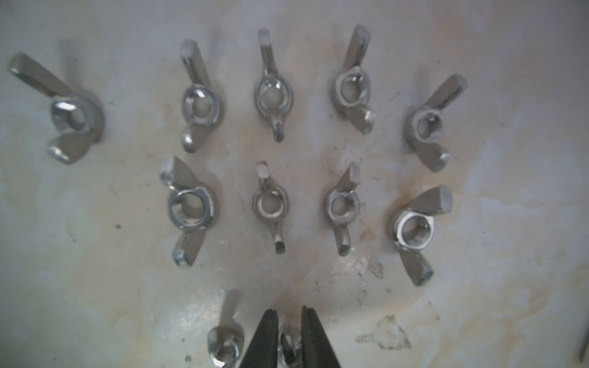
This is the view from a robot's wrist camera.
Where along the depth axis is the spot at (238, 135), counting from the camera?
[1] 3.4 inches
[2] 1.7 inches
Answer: 1
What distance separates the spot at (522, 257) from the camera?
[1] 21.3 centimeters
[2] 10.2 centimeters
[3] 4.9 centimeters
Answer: 2
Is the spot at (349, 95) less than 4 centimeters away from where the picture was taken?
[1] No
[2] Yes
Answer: 1
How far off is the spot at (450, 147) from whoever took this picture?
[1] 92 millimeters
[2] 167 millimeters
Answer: 1
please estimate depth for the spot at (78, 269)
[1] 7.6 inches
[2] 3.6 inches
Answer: 2
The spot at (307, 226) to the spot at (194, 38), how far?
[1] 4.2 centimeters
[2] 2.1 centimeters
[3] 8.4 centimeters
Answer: 3
